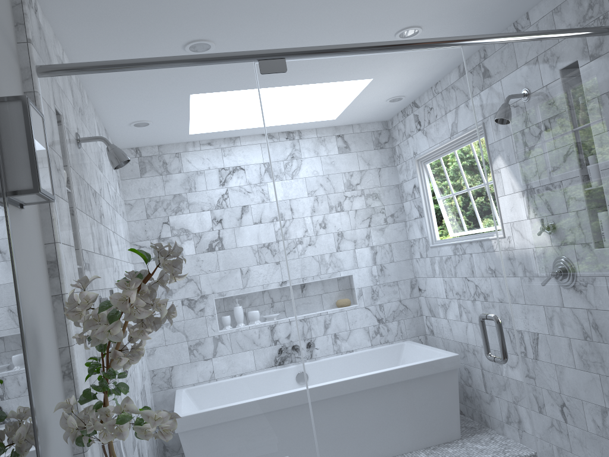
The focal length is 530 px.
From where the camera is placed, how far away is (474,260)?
543cm

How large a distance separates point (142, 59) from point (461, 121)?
5.06m

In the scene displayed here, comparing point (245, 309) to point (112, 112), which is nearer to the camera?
point (245, 309)

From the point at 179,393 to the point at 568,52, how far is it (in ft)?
18.2

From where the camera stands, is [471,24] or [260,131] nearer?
[471,24]

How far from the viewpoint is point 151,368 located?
18.9ft

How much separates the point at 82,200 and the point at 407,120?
4.05m

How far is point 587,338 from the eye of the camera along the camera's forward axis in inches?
175

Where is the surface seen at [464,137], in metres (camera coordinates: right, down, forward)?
(1.85, -1.06, 6.12)

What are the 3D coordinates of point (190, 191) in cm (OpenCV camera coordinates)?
(-144, -47, 667)

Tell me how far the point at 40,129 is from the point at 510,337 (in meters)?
4.49

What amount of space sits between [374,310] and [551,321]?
1852mm

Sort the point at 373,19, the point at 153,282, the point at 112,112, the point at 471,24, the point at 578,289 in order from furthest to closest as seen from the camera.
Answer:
the point at 112,112 > the point at 578,289 > the point at 471,24 > the point at 373,19 > the point at 153,282

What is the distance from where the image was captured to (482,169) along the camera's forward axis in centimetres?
591

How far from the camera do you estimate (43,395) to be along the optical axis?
1396 millimetres

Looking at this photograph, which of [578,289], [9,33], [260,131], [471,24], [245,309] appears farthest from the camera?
[260,131]

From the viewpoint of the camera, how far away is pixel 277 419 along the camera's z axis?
4664 millimetres

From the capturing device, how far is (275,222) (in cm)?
642

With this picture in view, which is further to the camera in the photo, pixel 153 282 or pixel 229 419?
pixel 229 419

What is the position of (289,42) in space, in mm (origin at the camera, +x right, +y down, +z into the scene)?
(-75, -917, 2602)

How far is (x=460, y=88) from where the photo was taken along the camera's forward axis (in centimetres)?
634

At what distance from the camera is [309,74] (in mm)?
6260

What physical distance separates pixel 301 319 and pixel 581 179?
3179 mm
